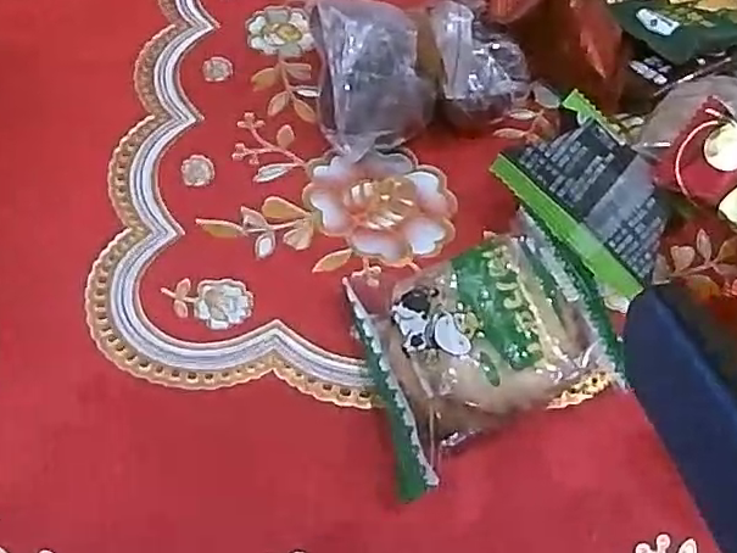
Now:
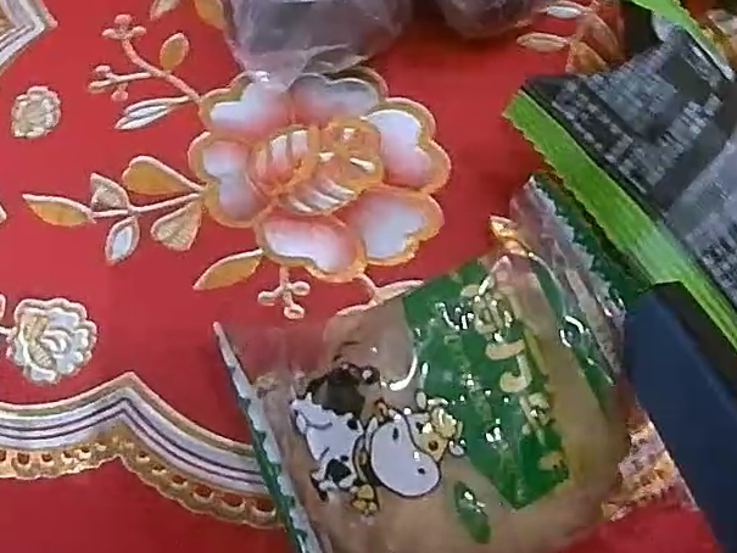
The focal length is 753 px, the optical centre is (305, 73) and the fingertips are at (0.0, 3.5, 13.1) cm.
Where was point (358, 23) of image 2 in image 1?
[404, 119]
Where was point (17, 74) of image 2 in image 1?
[180, 147]
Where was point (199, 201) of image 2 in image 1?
[310, 222]
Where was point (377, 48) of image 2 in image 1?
[412, 134]
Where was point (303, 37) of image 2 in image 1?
[373, 127]
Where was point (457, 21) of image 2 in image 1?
[458, 118]
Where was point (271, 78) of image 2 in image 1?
[351, 152]
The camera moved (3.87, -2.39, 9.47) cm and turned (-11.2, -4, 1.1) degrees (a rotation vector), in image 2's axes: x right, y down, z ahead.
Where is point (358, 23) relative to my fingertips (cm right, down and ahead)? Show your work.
Match in image 1: (404, 119)
Lens distortion: small
Without the rotation = (404, 119) rotated by (11.2, 4, -1.1) degrees = (459, -32)
Disparity in x = 459 − 358 = 101 px
Pixels from centre = 459 − 305 = 154 px
Depth = (focal length × move right − pixels from centre × move ahead) / disparity = (753 × 3.87 − 154 × 9.47) / 101 = (2914.11 − 1458.38) / 101 = 1455.73 / 101 = 14.4 cm
Right of the camera = (x − centre x) × depth / focal length = (358 − 305) × 14.4 / 753 = 1.0 cm
Down from the camera = (y − centre y) × depth / focal length = (23 − 73) × 14.4 / 753 = -1.0 cm
From the fingertips = (right, down, depth) − fingertips = (1.0, -1.0, 14.4) − (0.0, 3.5, 13.1) = (1.0, -4.5, 1.3) cm
Between the fingers? no
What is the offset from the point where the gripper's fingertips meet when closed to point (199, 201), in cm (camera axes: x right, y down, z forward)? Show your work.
Match in image 1: (310, 222)
Lens distortion: small
Without the rotation = (310, 222) rotated by (11.2, 4, -1.1) degrees = (364, 72)
Disparity in x = 364 − 199 = 165 px
Pixels from centre = 364 − 305 = 59 px
Depth = (focal length × move right − pixels from centre × move ahead) / disparity = (753 × 3.87 − 59 × 9.47) / 165 = (2914.11 − 558.73) / 165 = 2355.38 / 165 = 14.3 cm
Right of the camera = (x − centre x) × depth / focal length = (199 − 305) × 14.3 / 753 = -2.0 cm
Down from the camera = (y − centre y) × depth / focal length = (201 − 73) × 14.3 / 753 = 2.4 cm
From the fingertips = (right, down, depth) − fingertips = (-2.0, 2.4, 14.3) − (0.0, 3.5, 13.1) = (-2.0, -1.1, 1.2) cm
Between the fingers? maybe
